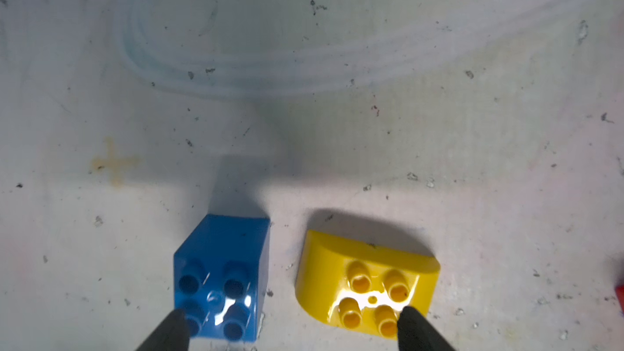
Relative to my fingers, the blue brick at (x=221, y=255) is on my left.
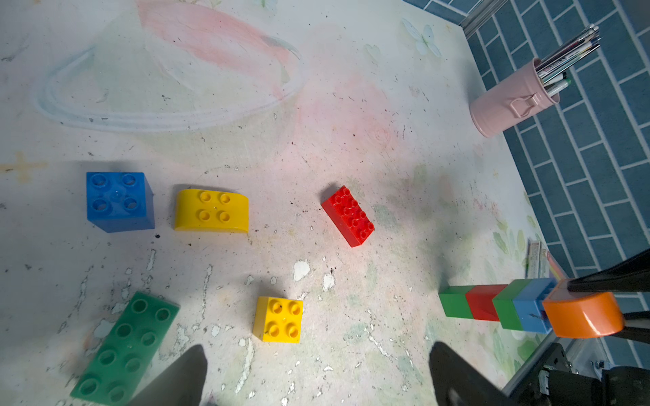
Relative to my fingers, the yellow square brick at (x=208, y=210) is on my left.
